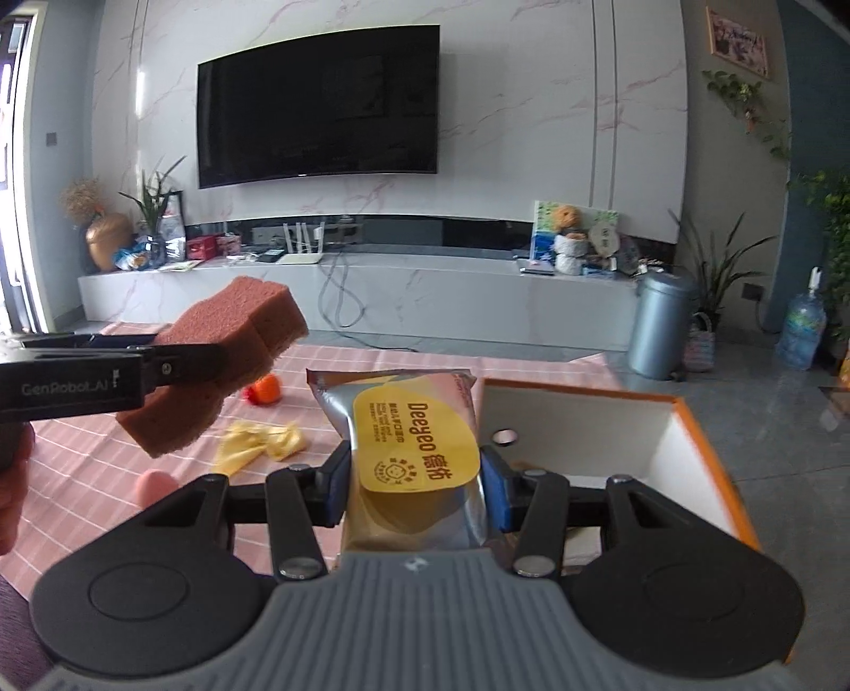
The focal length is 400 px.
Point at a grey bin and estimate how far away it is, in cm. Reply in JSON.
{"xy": [662, 325], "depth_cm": 132.2}
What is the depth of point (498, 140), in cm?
153.7
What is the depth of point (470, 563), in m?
0.061
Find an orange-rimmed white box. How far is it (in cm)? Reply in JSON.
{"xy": [691, 441], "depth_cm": 30.2}
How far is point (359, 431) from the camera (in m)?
0.143
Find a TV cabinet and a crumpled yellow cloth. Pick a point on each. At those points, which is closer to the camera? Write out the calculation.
TV cabinet: pixel (372, 298), depth ≈ 167.2 cm
Crumpled yellow cloth: pixel (263, 444), depth ≈ 44.2 cm
Comparison: 44.2 < 167.2
Closer: crumpled yellow cloth
